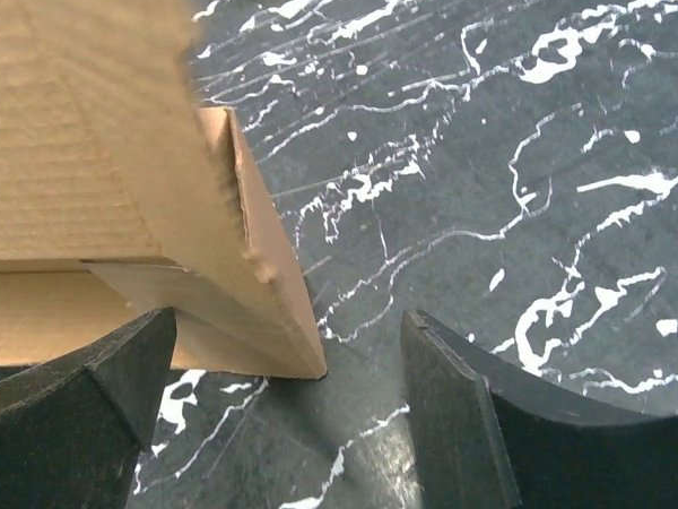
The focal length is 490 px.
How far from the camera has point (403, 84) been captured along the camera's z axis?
26.2 centimetres

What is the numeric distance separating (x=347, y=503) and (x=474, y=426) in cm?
9.7

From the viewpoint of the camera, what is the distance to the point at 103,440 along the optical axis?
9.4 centimetres

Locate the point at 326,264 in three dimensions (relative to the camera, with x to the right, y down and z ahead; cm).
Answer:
(-0.6, 0.4, 21.3)

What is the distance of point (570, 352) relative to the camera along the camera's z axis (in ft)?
0.592

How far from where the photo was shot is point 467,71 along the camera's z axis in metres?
0.260

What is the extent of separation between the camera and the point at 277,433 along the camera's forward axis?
0.179 meters

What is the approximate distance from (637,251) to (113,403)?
19.3cm

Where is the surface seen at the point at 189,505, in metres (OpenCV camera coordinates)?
(-0.054, 0.090, 0.170)

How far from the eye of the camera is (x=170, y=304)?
0.143 metres

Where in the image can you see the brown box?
(0, 131)

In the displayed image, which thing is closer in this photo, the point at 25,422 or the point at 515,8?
the point at 25,422

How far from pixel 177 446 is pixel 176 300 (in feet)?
0.245

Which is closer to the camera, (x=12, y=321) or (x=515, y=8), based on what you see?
(x=12, y=321)

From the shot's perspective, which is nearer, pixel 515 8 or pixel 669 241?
pixel 669 241

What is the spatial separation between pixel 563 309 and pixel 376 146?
112mm

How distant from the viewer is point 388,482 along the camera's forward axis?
0.545 ft

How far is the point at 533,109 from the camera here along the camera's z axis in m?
0.240
